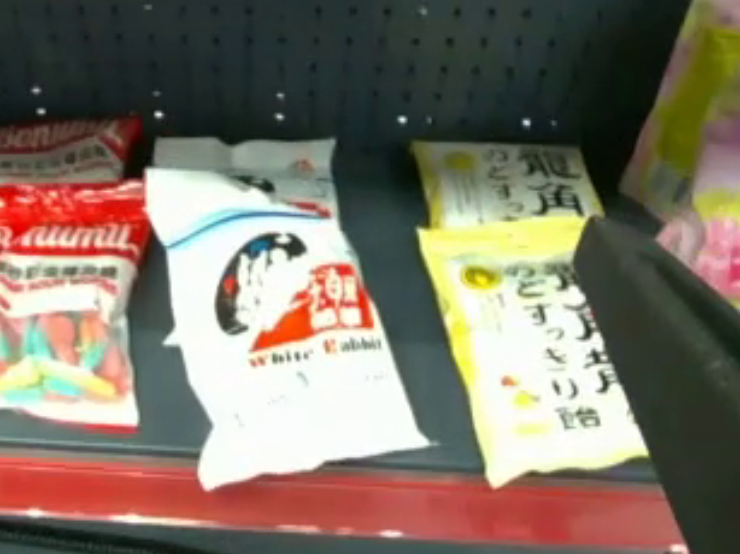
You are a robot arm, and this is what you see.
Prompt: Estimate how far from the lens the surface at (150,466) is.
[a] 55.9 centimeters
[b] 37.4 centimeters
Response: b

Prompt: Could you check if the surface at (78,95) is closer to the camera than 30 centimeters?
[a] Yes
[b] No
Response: b

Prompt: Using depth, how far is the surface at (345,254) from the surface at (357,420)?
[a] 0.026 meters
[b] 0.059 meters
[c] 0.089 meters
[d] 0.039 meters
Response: c

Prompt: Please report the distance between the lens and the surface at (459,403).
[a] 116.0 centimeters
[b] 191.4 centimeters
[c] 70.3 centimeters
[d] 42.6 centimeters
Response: d

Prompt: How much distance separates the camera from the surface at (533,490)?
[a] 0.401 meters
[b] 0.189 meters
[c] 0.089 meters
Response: a

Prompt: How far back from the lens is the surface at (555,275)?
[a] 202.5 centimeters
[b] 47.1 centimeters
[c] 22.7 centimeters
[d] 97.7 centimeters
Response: b

